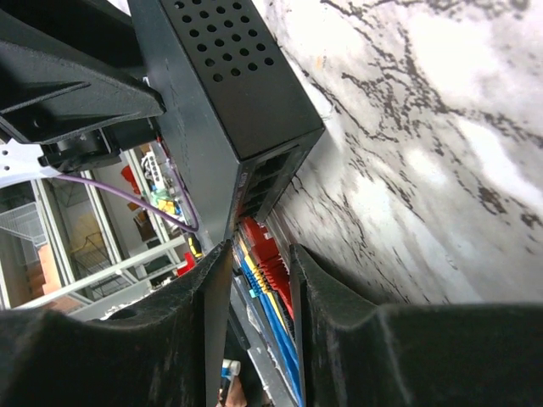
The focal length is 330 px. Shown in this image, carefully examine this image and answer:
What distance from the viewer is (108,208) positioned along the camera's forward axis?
91.45 inches

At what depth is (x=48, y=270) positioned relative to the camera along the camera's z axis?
6.771 ft

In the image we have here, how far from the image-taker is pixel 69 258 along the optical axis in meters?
2.113

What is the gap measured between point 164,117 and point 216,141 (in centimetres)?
11.5

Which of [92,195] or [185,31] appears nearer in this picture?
[185,31]

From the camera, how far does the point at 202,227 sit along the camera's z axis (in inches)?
20.28

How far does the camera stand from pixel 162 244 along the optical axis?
2147mm

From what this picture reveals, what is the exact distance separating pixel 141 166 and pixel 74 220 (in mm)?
575

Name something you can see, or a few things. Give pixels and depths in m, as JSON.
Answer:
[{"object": "switch", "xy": [212, 93], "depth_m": 0.083}, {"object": "red plug", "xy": [270, 254], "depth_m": 0.140}]

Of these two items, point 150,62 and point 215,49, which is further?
point 150,62

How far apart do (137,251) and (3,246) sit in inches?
31.50

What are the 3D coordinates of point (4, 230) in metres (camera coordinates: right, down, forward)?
(-1.742, 0.157, 2.123)

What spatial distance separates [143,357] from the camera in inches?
2.01

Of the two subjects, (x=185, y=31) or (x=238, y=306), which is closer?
(x=185, y=31)

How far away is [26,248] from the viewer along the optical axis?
7.260 ft

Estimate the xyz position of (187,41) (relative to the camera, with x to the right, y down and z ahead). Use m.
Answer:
(-0.023, -0.043, 0.087)

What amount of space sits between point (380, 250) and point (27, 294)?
8.628 ft

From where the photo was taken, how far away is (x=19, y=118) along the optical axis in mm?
171
